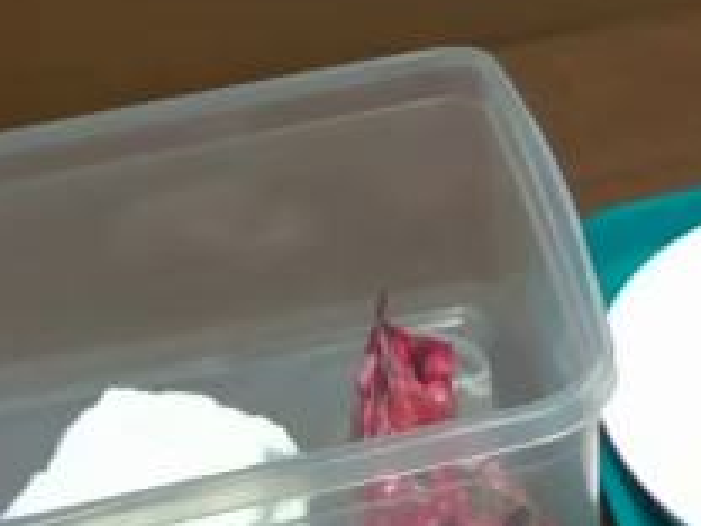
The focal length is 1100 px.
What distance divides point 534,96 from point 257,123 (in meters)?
0.23

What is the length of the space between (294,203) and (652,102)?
0.743ft

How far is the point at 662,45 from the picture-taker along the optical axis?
56.9 centimetres

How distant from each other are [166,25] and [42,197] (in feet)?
0.85

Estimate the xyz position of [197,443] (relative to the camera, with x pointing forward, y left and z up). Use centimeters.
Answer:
(32.5, 4.3, -5.1)

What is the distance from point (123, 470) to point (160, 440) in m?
0.01

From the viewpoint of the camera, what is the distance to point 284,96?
1.153ft

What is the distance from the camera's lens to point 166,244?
38.0 centimetres

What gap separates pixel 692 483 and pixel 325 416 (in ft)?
0.41

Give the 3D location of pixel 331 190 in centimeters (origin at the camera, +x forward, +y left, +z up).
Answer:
(36.9, 0.5, 2.5)

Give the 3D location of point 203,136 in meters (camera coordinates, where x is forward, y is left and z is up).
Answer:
(0.357, 0.046, 0.041)

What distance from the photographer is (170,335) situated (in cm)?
40.3

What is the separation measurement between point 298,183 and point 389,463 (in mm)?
176

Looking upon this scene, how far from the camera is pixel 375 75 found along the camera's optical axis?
0.35 m

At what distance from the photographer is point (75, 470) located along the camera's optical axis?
31.4 cm

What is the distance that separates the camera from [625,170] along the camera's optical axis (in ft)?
1.54

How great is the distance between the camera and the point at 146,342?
40.4cm

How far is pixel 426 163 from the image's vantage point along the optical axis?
0.36 meters
